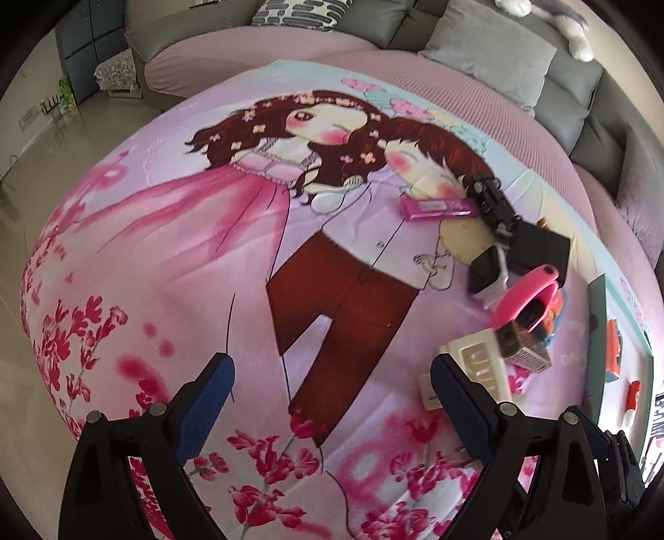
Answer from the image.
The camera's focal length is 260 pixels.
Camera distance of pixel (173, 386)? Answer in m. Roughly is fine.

~0.11 metres

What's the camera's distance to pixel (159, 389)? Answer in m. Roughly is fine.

~0.11 metres

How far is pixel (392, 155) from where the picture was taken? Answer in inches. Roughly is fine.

~9 inches

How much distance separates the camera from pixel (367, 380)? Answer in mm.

~137 millimetres

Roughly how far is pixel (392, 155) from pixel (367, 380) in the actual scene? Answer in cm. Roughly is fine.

~20 centimetres

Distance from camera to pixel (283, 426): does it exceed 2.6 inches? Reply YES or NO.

YES

